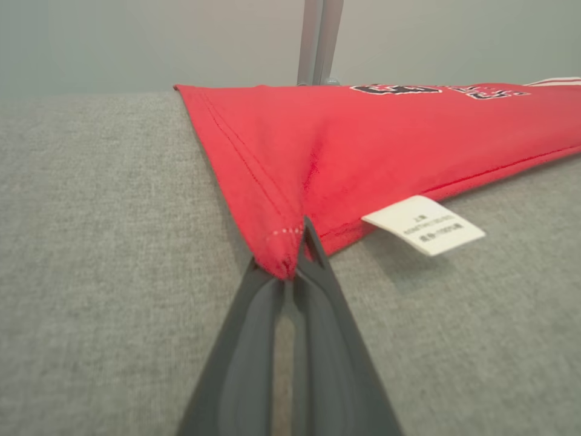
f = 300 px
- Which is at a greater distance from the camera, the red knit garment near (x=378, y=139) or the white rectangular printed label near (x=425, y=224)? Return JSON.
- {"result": "red knit garment"}
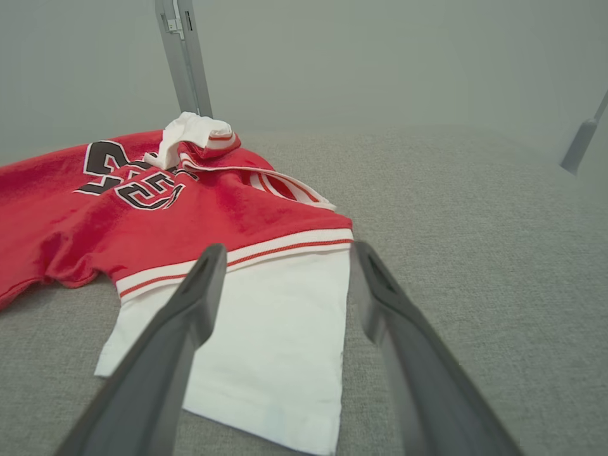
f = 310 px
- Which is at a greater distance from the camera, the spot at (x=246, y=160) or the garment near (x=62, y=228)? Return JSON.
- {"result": "spot at (x=246, y=160)"}
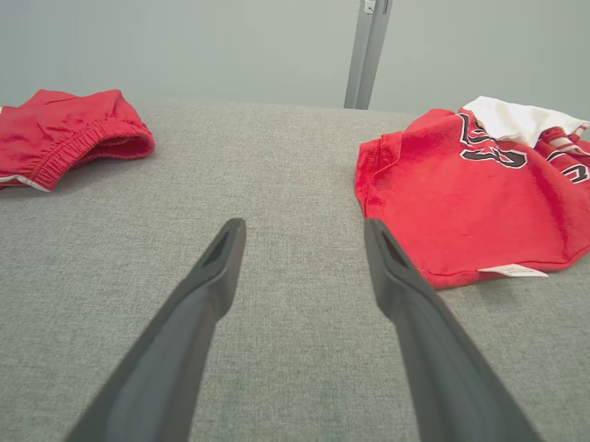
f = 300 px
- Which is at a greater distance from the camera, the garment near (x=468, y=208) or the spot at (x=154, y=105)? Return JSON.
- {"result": "spot at (x=154, y=105)"}
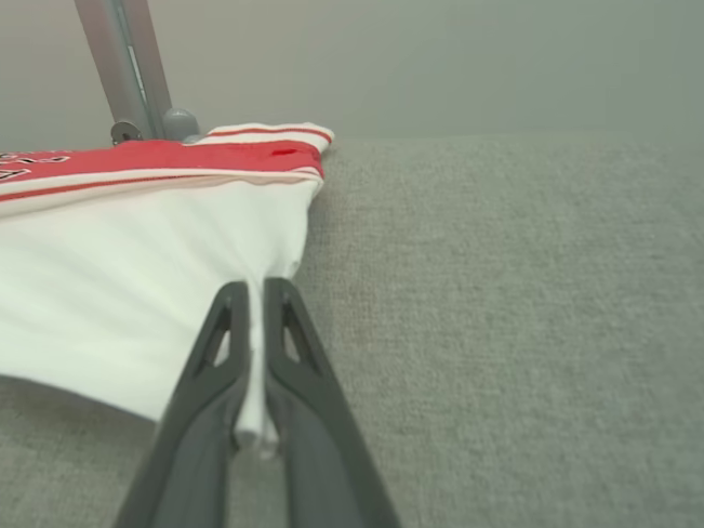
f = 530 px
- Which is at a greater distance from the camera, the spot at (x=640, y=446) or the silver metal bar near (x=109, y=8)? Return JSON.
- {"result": "silver metal bar near (x=109, y=8)"}
